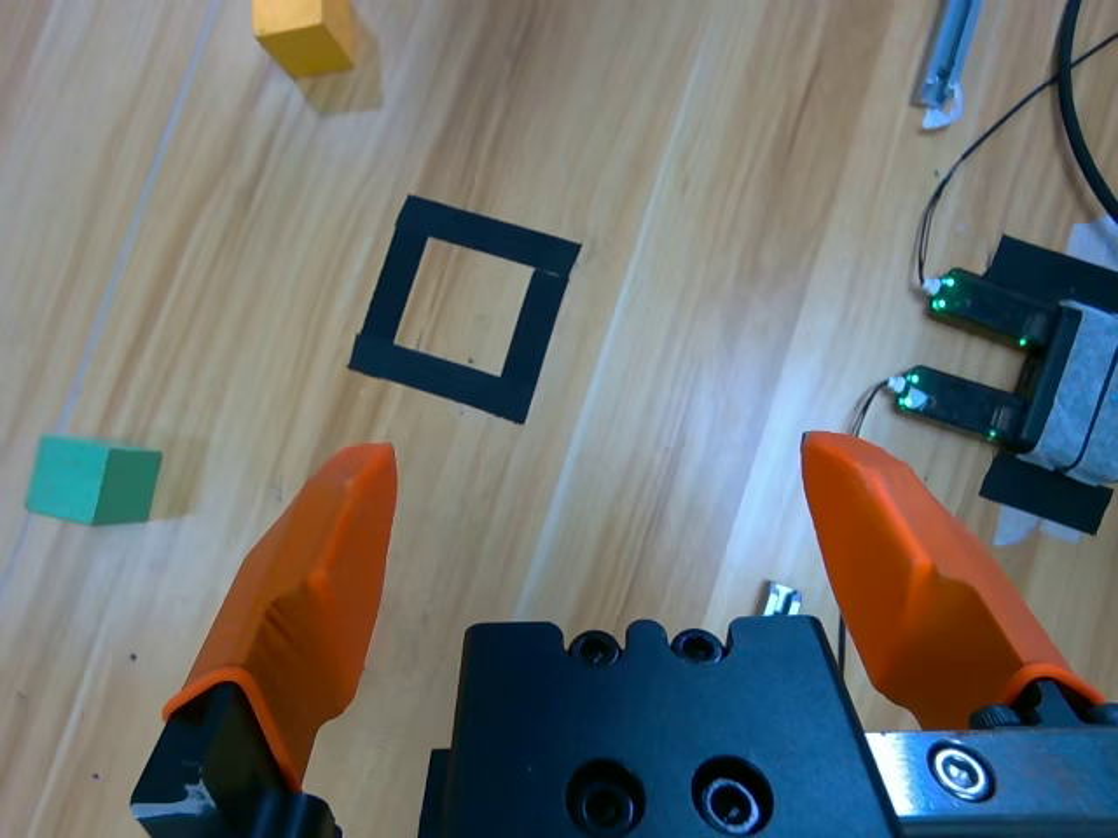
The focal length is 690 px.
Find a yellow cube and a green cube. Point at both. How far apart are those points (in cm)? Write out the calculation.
Yellow cube: at (308, 35), depth ≈ 36.1 cm
Green cube: at (88, 480), depth ≈ 34.5 cm
Offset across the image ≈ 25.8 cm
Depth offset = 36.1 − 34.5 = 1.6 cm
Straight-line distance = √(offset across the image² + depth offset²) = √(25.8² + 1.6²) = 25.8 cm
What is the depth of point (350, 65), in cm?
39.0
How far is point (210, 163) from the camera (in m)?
0.397
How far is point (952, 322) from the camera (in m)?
0.344
